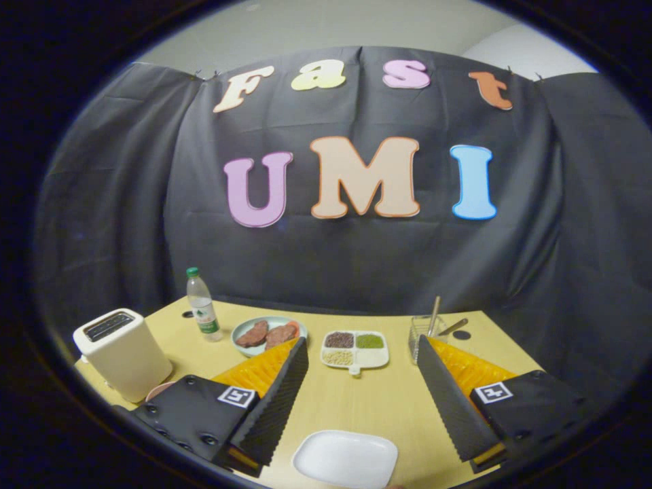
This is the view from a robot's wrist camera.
the yellow table at pixel (373, 401) → the spot at (472, 233) length:
64.2 centimeters
depth reading for the yellow table at pixel (373, 401):
31.3 centimeters
viewer distance to the spot at (479, 300):
64.3 centimeters
the spot at (318, 119) depth:
67.6 centimeters
the spot at (553, 244) distance to camera:
50.9 centimeters
the spot at (226, 155) rearward offset from the spot at (472, 233):
15.4 centimeters
viewer distance to the spot at (309, 325):
63.5 centimeters
